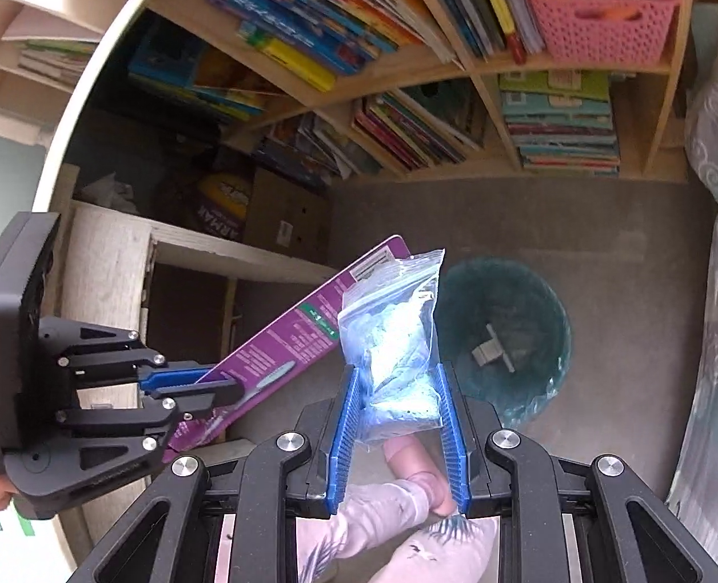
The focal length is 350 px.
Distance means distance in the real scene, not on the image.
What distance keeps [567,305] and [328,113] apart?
0.604 metres

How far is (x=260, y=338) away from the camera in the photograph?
0.611 ft

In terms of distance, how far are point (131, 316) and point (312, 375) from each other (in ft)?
2.037

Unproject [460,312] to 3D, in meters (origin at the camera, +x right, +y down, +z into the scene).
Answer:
(0.180, 0.037, 0.607)

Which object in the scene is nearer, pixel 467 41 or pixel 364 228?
pixel 467 41

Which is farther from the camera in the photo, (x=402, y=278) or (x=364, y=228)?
(x=364, y=228)

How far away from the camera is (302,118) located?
27.40 inches

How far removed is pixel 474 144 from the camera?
72.7 cm

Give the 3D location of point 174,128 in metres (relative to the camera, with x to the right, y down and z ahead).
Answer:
(-0.418, -0.353, 0.640)

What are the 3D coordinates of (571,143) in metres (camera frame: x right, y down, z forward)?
(0.392, -0.282, 0.529)

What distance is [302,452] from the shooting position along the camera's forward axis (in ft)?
0.245

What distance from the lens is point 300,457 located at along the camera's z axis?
74 mm

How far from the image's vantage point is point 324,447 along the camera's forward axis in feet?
0.258

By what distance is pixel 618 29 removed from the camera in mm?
220

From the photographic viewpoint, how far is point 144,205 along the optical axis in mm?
822

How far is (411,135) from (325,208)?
0.354 metres

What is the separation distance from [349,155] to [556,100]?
498 mm

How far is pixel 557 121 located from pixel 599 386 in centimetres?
51.8

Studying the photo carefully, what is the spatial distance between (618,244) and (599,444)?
420 mm

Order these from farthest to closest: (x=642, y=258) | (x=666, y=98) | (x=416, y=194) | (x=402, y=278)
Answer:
(x=416, y=194)
(x=642, y=258)
(x=666, y=98)
(x=402, y=278)

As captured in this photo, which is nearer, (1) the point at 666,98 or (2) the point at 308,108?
(1) the point at 666,98

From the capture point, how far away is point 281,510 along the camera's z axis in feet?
0.190

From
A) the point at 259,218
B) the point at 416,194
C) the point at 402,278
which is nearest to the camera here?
the point at 402,278
